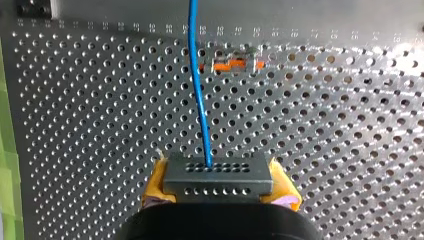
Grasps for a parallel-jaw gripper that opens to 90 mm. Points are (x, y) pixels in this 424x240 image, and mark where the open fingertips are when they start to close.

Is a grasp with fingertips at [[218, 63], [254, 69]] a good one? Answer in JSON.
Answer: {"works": false, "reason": "too_narrow"}

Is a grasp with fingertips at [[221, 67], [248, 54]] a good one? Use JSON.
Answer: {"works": false, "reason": "too_narrow"}

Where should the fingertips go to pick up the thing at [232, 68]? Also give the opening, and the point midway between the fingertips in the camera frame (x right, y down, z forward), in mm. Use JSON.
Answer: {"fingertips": [[236, 44], [236, 81]], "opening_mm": 34, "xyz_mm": [22, -62, 284]}

